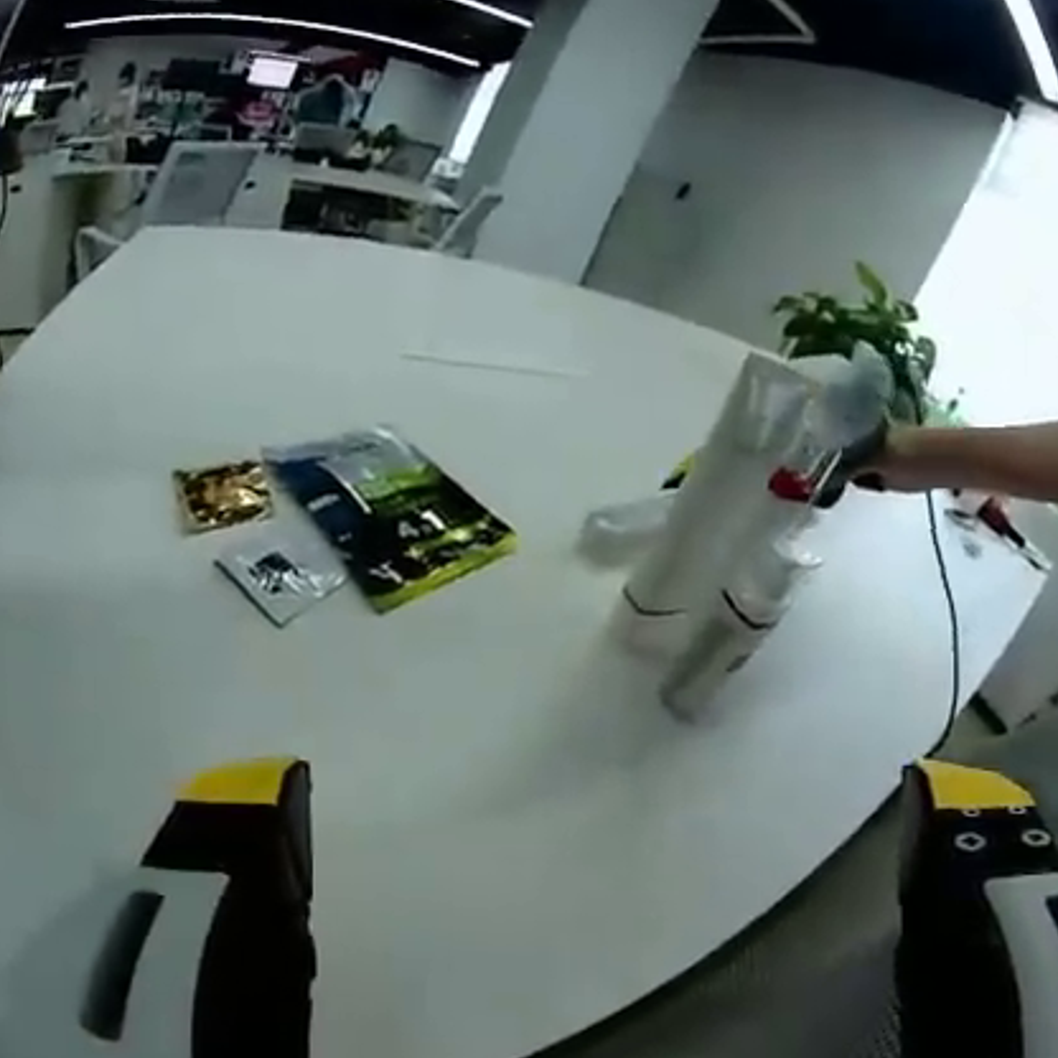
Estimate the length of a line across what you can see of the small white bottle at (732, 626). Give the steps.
Actual span ≈ 3.3 cm
Opposite edges: (709, 608), (760, 648)
Span in the image = sqrt((760 - 709)^2 + (648 - 608)^2) = 65 px
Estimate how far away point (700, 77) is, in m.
2.880
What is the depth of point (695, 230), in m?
3.085
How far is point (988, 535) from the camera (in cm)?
112.0
